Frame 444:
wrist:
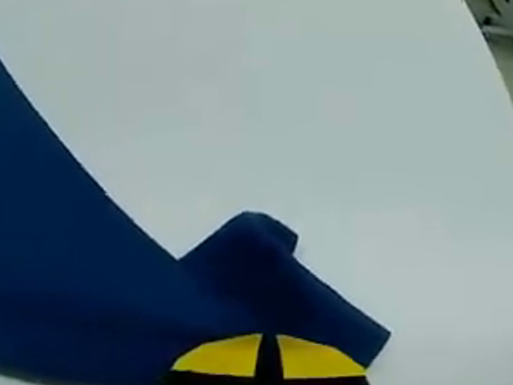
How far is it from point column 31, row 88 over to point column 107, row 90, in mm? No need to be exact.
61 millimetres

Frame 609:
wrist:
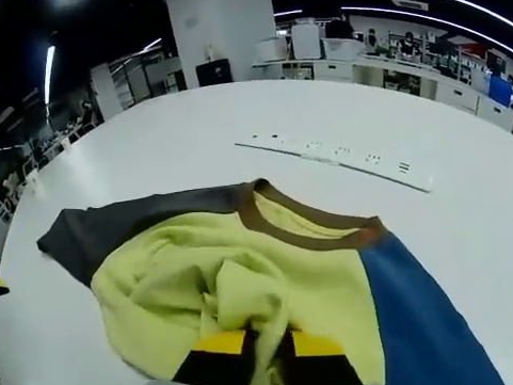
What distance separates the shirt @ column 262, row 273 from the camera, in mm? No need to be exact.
125 millimetres

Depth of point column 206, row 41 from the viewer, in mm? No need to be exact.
2192 millimetres

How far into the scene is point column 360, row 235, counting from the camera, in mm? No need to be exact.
168 millimetres

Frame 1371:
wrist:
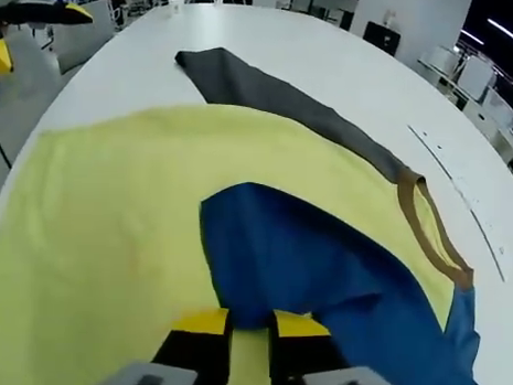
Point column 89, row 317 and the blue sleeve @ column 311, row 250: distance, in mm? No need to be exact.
147 millimetres

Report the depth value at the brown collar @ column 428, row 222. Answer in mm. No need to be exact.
184 millimetres

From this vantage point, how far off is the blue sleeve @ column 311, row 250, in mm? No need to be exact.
143 millimetres

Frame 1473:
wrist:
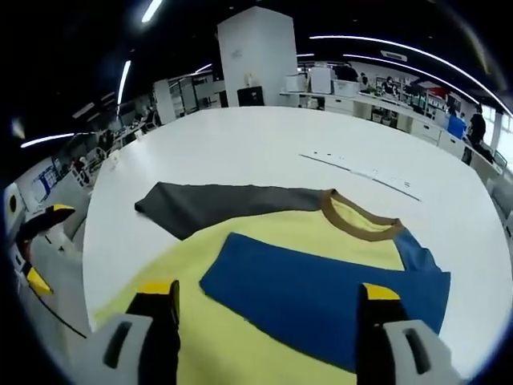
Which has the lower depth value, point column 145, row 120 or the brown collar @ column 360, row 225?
The brown collar @ column 360, row 225

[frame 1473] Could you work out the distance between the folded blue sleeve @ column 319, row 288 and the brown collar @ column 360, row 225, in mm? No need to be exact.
113 millimetres

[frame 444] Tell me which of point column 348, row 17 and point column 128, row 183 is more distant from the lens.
Point column 348, row 17

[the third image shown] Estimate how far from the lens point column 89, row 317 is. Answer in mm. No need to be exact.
97 millimetres

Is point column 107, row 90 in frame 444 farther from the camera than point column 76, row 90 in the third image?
No

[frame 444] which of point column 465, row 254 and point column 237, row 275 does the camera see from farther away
Point column 465, row 254

